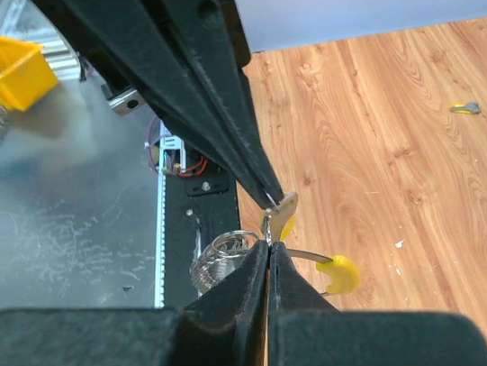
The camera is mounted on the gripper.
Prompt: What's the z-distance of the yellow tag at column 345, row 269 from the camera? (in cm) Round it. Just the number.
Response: 19

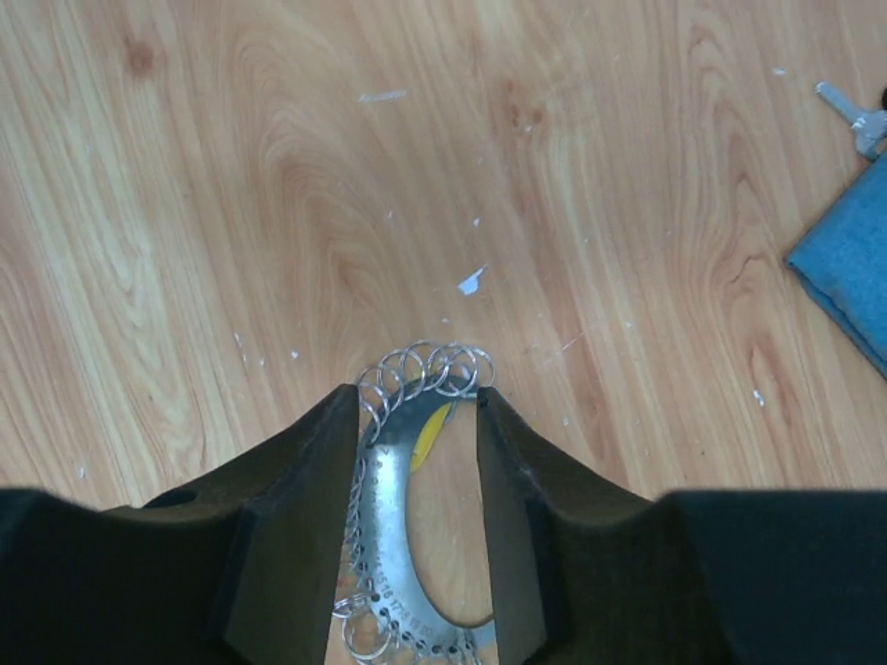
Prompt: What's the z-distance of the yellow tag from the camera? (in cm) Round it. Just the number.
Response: 25

